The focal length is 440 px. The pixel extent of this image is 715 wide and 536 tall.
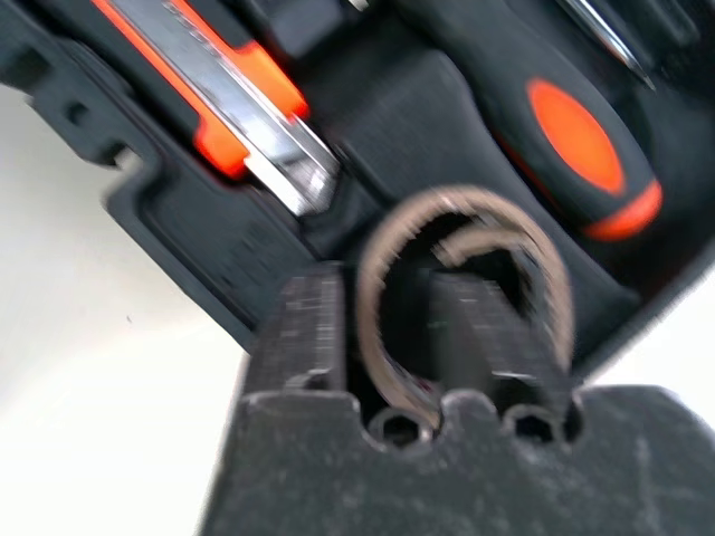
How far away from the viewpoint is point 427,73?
0.110m

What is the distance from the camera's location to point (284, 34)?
109mm

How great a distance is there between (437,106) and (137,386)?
11.4cm

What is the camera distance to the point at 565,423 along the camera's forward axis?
0.181 ft

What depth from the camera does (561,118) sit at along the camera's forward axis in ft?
0.354

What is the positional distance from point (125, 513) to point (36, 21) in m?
0.132

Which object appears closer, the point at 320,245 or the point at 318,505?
the point at 318,505

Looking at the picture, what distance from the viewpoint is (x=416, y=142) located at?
0.109 meters

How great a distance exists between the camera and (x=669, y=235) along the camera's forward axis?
0.118 m

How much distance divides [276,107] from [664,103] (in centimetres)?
10.4

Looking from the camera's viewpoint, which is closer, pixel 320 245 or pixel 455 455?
pixel 455 455

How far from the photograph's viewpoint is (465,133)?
108mm

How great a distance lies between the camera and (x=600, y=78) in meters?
0.118

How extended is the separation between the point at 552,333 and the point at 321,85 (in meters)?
0.083

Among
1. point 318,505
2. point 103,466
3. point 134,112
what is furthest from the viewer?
point 103,466

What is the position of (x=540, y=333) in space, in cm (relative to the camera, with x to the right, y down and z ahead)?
(4.0, 1.5, 9.6)

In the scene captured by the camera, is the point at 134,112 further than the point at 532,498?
Yes

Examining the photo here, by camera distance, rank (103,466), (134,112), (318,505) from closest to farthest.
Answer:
(318,505)
(134,112)
(103,466)

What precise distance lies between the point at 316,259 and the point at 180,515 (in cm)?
8.9

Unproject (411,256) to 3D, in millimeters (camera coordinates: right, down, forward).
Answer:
(13, -2, 98)

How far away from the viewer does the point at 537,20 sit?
0.115 metres

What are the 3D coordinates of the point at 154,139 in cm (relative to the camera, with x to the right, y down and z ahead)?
(-4.7, -3.0, 10.4)
